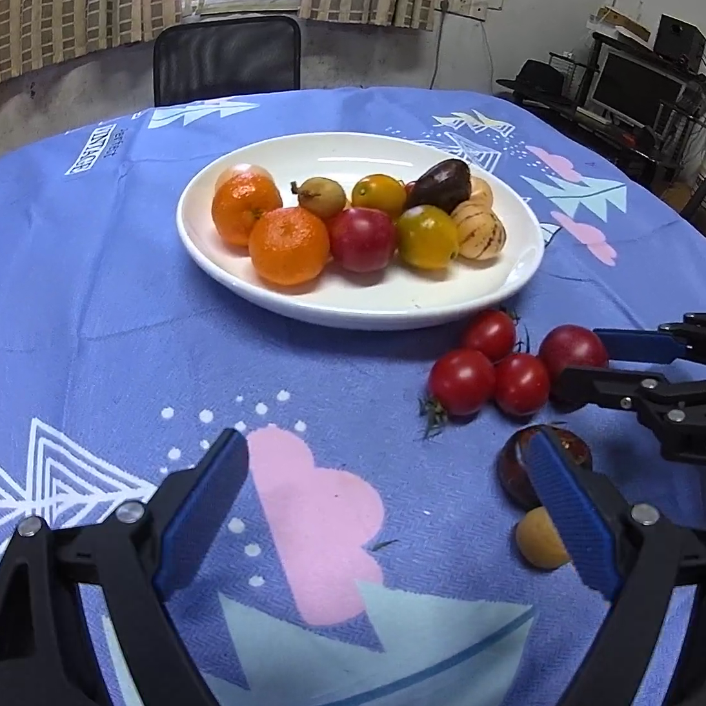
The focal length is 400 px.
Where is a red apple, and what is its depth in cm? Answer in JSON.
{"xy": [363, 235], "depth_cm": 21.3}
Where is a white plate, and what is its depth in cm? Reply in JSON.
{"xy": [320, 153], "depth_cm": 33.0}
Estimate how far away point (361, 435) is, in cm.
17.0
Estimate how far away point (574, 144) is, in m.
0.499
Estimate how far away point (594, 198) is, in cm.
40.4
